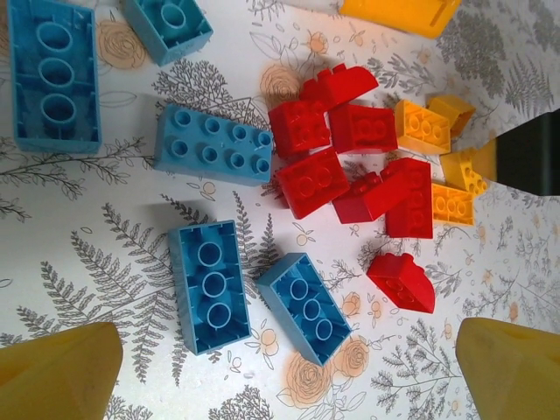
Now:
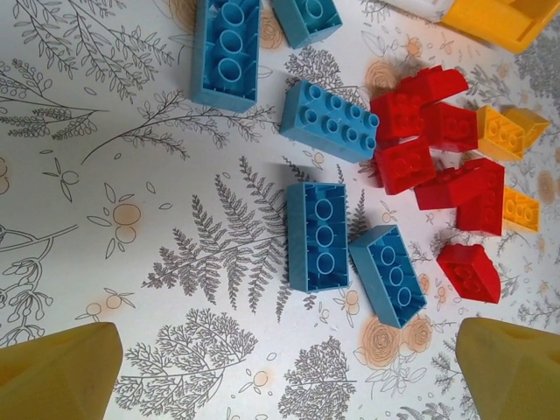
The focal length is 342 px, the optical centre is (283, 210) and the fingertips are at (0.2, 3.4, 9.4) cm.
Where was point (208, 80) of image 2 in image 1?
[25, 127]
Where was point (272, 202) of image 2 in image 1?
[153, 250]
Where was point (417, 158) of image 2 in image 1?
[326, 172]
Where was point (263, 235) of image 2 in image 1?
[146, 291]
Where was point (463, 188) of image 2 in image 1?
[381, 197]
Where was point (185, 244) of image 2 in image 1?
[37, 323]
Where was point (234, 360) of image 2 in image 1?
out of view
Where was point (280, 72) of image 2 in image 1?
[147, 95]
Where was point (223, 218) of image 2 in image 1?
[88, 281]
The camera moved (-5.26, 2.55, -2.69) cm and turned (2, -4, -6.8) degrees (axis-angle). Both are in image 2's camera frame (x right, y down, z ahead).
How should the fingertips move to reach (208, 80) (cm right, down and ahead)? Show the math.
Same point in image 1: (25, 127)
Lens distortion: small
Without the rotation = (25, 127) rotated by (-2, 4, 6.8) degrees = (73, 116)
Shift in x = 73 - 208 = -135 px
Pixels from centre = 73 - 283 = -210 px
Depth = (focal length * move right - pixels from centre * move ahead) / shift = (342 * (-5.26) - (-210) * (-2.69)) / (-135) = (-1798.92 - 564.9) / (-135) = -2363.82 / (-135) = 17.5 cm
Right of the camera = (x - centre x) * depth / focal length = (208 - 283) * 17.5 / 342 = -3.8 cm
Down from the camera = (y - centre y) * depth / focal length = (80 - 210) * 17.5 / 342 = -6.7 cm
From the fingertips = (right, down, depth) - fingertips = (-3.8, -6.7, 17.5) - (0.2, 3.4, 9.4) = (-4.0, -10.1, 8.1) cm
Between the fingers? no
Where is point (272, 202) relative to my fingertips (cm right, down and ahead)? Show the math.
Same point in image 1: (153, 250)
Lens distortion: small
Without the rotation = (153, 250) rotated by (-2, 4, 6.8) degrees = (175, 247)
Shift in x = 175 - 272 = -97 px
Pixels from centre = 175 - 283 = -108 px
Depth = (focal length * move right - pixels from centre * move ahead) / shift = (342 * (-5.26) - (-108) * (-2.69)) / (-97) = (-1798.92 - 290.52) / (-97) = -2089.44 / (-97) = 21.5 cm
Right of the camera = (x - centre x) * depth / focal length = (272 - 283) * 21.5 / 342 = -0.7 cm
Down from the camera = (y - centre y) * depth / focal length = (202 - 210) * 21.5 / 342 = -0.5 cm
From the fingertips = (right, down, depth) - fingertips = (-0.7, -0.5, 21.5) - (0.2, 3.4, 9.4) = (-0.9, -3.9, 12.1) cm
Between the fingers? no
